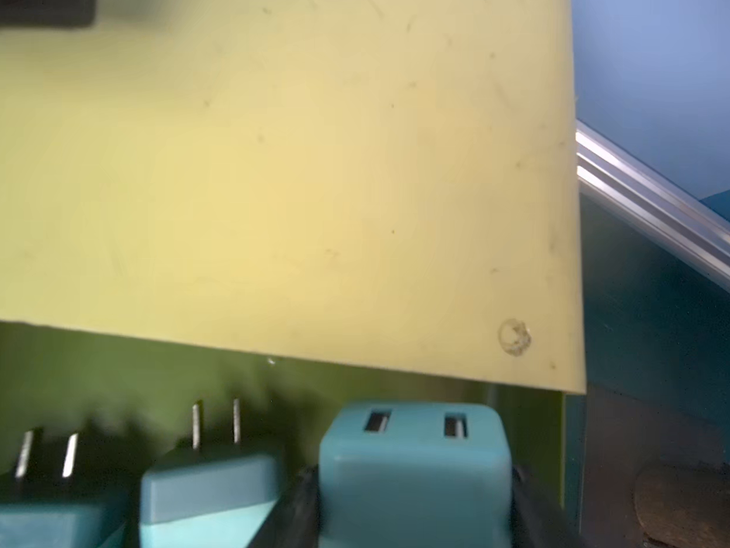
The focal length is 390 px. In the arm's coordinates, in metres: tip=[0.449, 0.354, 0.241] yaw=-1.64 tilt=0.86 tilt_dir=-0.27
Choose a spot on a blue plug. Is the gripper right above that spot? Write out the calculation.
Blue plug: pixel (415, 524)
Spot straight below the gripper: (397, 506)
Error right in the picture ≈ 0.001 m
Error up in the picture ≈ -0.002 m
Picture right, in the arm's axes = (cos(yaw), sin(yaw)) = (cos(-1.64), sin(-1.64)) = (-0.069, -0.998)
Picture up, in the arm's axes = (-sin(yaw), cos(yaw)) = (0.998, -0.069)
Move = error right × picture right + error up × picture up = 0.001 × (-0.069, -0.998) + (-0.002) × (0.998, -0.069) = (-0.002, -0.001) m
Target = tip + move = (0.449, 0.354) + (-0.002, -0.001) = (0.447, 0.353) m
Distance to move = √((-0.002)² + (-0.001)²) = 0.002 m
Lined up (within 0.02 m)? 0.002 < 0.02, so yes
